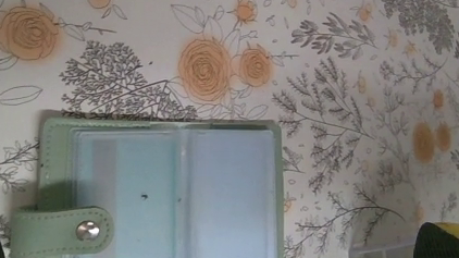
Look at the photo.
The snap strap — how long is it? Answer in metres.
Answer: 0.044
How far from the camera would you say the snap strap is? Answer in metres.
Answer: 0.189
